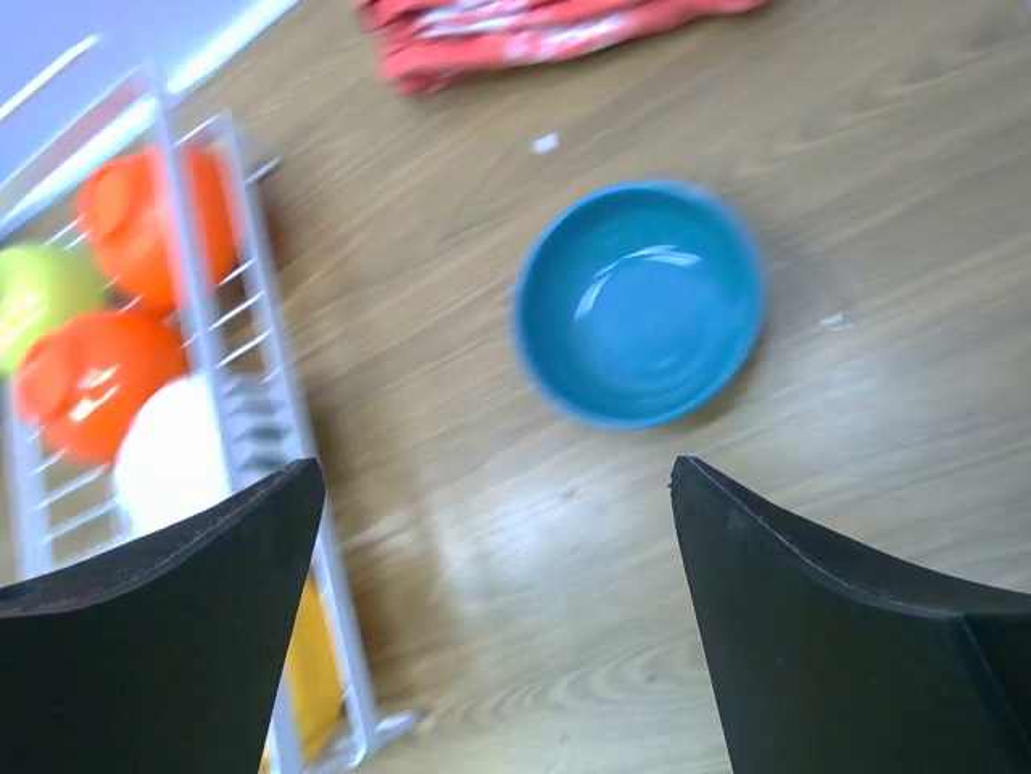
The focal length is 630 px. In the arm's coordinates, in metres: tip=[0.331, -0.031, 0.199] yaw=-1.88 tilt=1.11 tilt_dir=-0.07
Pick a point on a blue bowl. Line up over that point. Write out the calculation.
Blue bowl: at (641, 289)
Going straight down, the gripper lands at: (672, 489)
Offset right in the picture ≈ -0.007 m
Offset up in the picture ≈ 0.101 m
Picture right, in the arm's axes = (cos(yaw), sin(yaw)) = (cos(-1.88), sin(-1.88)) = (-0.304, -0.953)
Picture up, in the arm's axes = (-sin(yaw), cos(yaw)) = (0.953, -0.304)
Move = offset right × picture right + offset up × picture up = -0.007 × (-0.304, -0.953) + 0.101 × (0.953, -0.304) = (0.098, -0.024) m
Goal = tip + move = (0.331, -0.031) + (0.098, -0.024) = (0.429, -0.055) m
Length of the move = √(0.098² + (-0.024)²) = 0.101 m
Lined up to begin with (within 0.02 m)? 0.101 ≥ 0.02, so no
